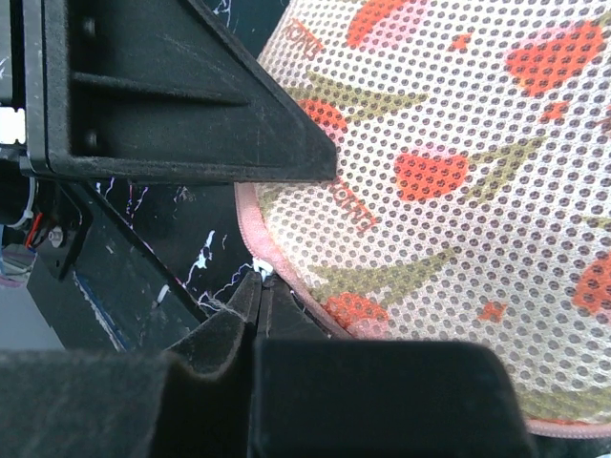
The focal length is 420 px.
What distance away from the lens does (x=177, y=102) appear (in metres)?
0.119

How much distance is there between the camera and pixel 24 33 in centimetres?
9.8

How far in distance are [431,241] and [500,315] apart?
2.6 cm

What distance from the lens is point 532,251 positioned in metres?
0.109

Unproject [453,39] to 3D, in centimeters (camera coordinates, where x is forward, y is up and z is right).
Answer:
(12.9, 5.8, 4.5)

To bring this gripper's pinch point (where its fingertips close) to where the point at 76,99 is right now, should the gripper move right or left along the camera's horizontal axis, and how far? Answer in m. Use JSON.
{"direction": "left", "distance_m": 0.044}

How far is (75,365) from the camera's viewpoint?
3.1 cm

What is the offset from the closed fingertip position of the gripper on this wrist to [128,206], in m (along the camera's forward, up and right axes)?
(0.161, 0.036, -0.120)

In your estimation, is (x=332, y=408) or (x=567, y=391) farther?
(x=567, y=391)

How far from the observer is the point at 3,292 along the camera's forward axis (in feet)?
1.369

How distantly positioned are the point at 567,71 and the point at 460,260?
58 millimetres

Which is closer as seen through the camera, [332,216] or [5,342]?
[332,216]

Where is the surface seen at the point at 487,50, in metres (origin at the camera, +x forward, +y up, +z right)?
(0.124, 0.053, 0.053)

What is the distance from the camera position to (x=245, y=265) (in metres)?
0.241

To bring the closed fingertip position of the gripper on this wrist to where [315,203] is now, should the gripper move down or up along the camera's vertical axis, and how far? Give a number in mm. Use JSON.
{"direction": "up", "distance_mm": 27}

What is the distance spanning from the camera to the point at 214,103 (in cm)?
12.2

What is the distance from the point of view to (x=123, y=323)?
30.2 centimetres

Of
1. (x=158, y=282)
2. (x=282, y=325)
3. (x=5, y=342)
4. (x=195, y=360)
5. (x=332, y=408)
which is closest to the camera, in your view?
(x=332, y=408)

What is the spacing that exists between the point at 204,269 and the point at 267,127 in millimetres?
153

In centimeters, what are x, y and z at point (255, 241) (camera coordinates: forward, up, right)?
(13.7, -0.4, -1.7)

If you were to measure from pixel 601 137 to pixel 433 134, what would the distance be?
0.135 ft

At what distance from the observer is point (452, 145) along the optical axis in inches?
4.80

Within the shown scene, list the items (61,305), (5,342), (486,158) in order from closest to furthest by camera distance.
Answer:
1. (486,158)
2. (61,305)
3. (5,342)

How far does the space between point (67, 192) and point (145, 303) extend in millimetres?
144

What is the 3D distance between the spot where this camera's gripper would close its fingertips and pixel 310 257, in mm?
27

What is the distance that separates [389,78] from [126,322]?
0.259 metres

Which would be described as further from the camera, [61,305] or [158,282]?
[61,305]
